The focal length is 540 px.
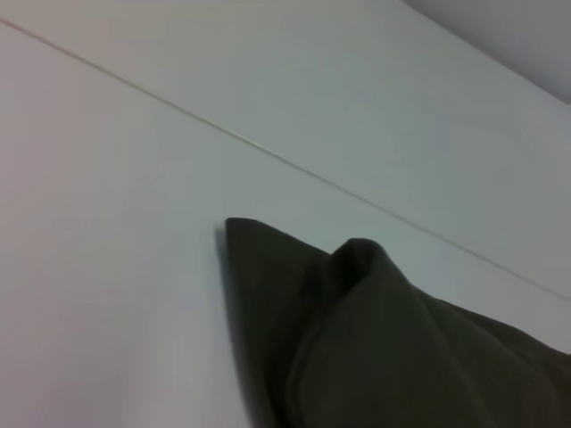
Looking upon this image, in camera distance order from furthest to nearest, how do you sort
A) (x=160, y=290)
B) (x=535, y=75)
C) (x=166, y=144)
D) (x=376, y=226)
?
(x=535, y=75) → (x=376, y=226) → (x=166, y=144) → (x=160, y=290)

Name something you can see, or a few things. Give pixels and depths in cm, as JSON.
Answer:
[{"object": "shirt", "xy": [401, 358], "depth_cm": 25.3}]

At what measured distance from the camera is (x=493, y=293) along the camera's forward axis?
0.358m

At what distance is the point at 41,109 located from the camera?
0.264 meters

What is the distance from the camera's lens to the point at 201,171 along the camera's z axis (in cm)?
29.2

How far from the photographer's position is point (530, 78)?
89.0cm

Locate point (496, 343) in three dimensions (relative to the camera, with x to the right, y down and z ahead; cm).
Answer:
(11.9, 6.9, 30.1)

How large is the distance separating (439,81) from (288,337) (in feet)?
1.607

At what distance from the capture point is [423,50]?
698mm

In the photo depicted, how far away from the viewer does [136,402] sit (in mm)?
185

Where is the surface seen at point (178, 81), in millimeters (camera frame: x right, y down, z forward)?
(-64, -87, 347)

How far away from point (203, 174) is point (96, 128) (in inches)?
2.28

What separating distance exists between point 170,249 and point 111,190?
4.0cm

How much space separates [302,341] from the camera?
0.238 metres

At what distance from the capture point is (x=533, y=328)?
35.2cm

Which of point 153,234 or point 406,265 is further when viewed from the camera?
point 406,265

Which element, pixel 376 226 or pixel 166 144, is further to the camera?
pixel 376 226

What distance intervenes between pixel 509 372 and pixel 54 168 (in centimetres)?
24.8
